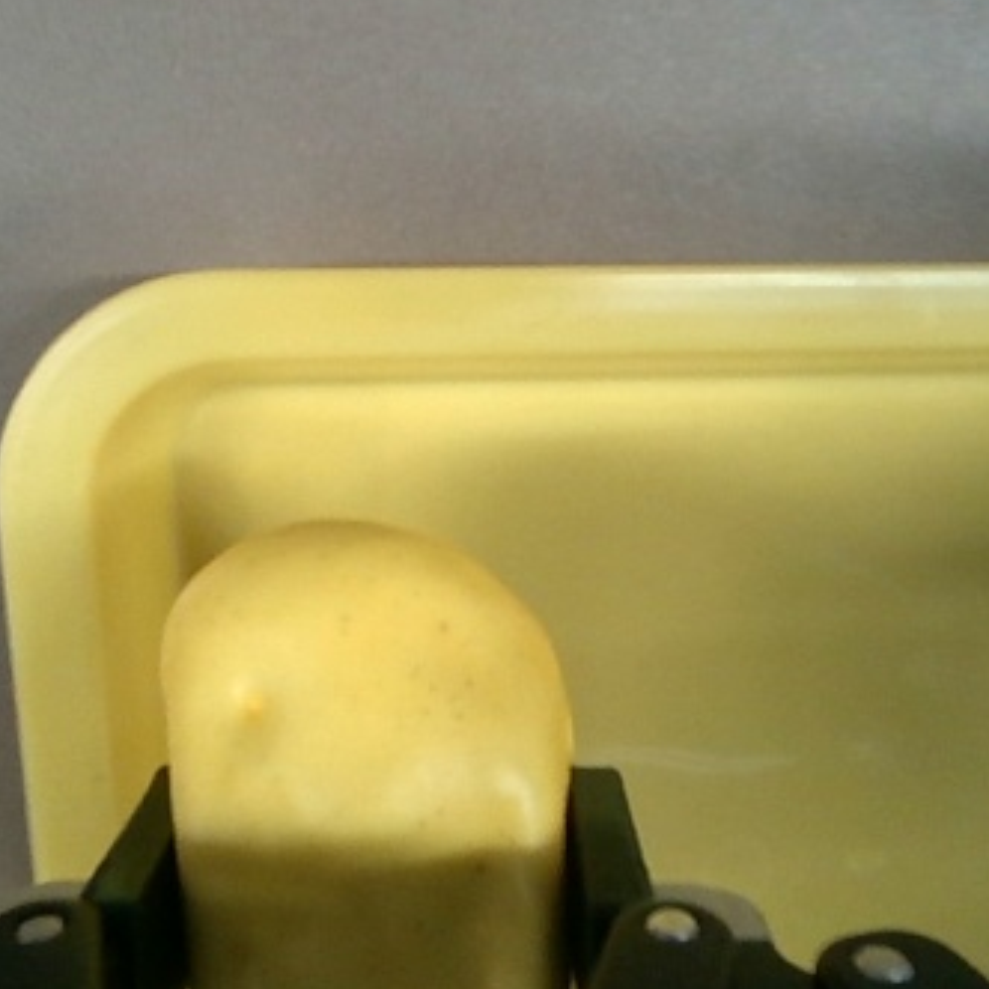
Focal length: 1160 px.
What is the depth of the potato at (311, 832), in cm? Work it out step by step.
Actual span ≈ 4.5 cm
Edge pixels: (174, 832), (564, 832)
Apparent span = 564 - 174 = 390 px
Depth = focal length · actual span / apparent span = 1160 · 4.5 / 390 = 13.4 cm
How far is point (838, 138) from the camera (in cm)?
20.9
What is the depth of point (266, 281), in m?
0.191
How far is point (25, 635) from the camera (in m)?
0.197
